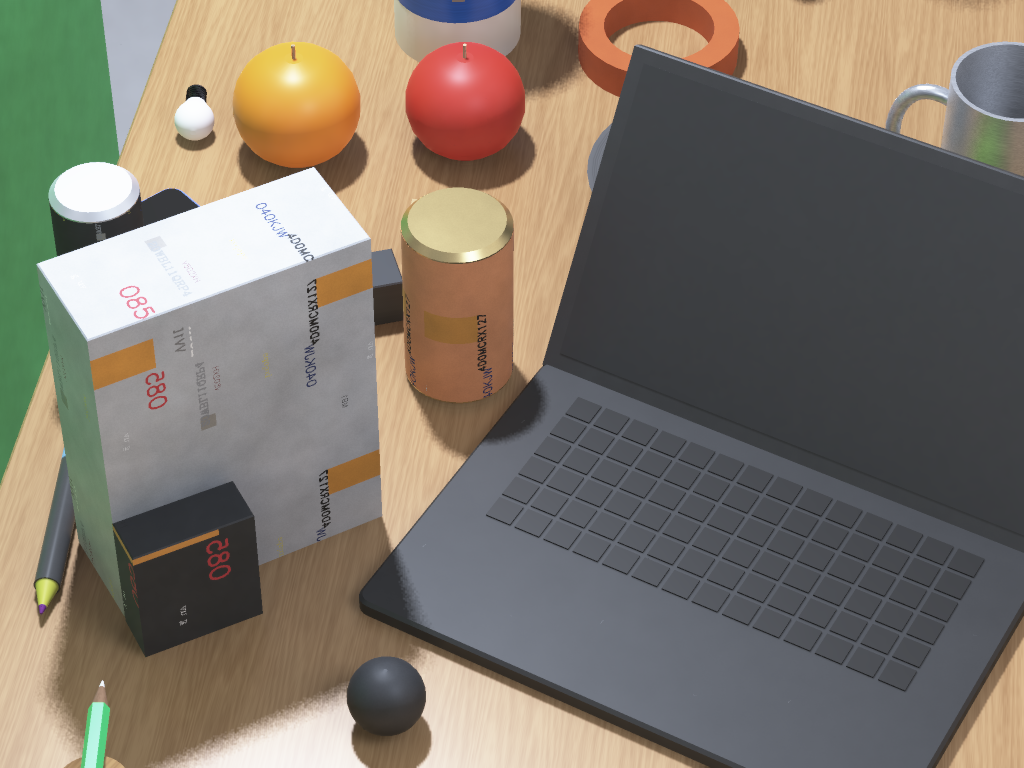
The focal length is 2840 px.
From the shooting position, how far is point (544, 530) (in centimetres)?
162.7

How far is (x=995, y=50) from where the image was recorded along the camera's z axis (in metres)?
1.788

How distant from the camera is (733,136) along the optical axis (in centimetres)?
165.5

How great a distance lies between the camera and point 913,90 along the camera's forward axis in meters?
1.783

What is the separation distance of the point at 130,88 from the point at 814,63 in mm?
1598

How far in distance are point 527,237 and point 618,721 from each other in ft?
1.328

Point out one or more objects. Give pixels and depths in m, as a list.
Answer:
- bulb (194, 115): 1.876 m

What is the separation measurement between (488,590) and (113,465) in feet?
0.748

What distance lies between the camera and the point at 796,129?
1638 mm

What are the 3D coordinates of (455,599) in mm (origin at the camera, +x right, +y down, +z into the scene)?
(-32, 121, 1589)

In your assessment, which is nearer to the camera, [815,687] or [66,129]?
[815,687]

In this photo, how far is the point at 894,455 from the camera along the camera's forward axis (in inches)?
64.57

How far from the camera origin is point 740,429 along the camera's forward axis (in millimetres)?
1678

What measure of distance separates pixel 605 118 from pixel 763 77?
118 mm

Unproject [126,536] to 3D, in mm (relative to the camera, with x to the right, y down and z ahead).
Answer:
(-208, 82, 1528)

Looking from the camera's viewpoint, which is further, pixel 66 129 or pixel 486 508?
pixel 66 129

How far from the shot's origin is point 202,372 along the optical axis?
1.499 m
